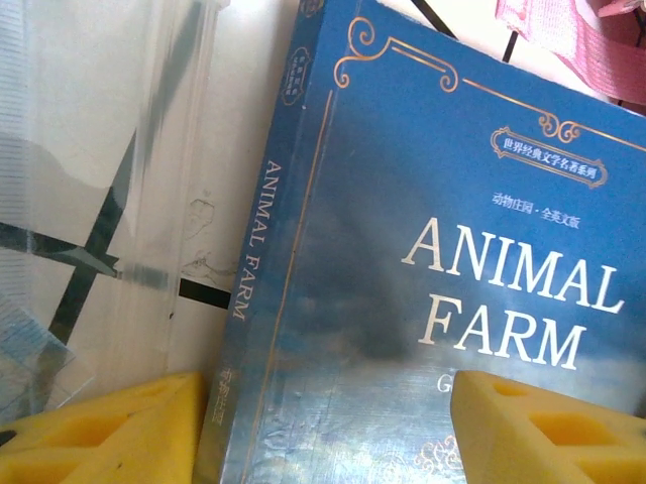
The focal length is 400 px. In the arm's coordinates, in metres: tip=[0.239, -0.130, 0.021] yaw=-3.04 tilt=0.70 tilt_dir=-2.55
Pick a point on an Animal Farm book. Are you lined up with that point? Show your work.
Animal Farm book: at (424, 303)
Going straight down, the gripper lands at: (327, 389)
Error right in the image: about 0.023 m
Error up in the image: about 0.019 m
Image right, in the arm's axes = (cos(yaw), sin(yaw)) = (cos(-3.04), sin(-3.04)) = (-0.995, -0.101)
Image up, in the arm's axes = (-sin(yaw), cos(yaw)) = (0.101, -0.995)
Move = error right * image right + error up * image up = 0.023 * (-0.995, -0.101) + 0.019 * (0.101, -0.995) = (-0.021, -0.021) m
Target = tip + move = (0.239, -0.130) + (-0.021, -0.021) = (0.218, -0.151) m
Length of the move = sqrt((-0.021)^2 + (-0.021)^2) = 0.030 m
Lined up (within 0.02 m)? 0.030 >= 0.02, so no
